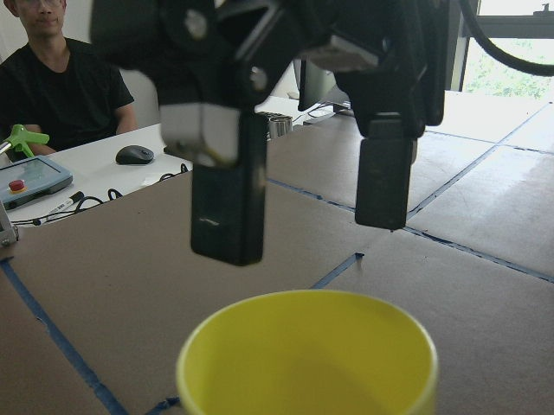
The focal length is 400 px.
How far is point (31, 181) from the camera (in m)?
0.93
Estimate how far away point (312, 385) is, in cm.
15.1
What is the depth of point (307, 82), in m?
0.95
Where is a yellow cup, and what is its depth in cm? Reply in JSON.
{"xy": [305, 352], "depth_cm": 15.4}
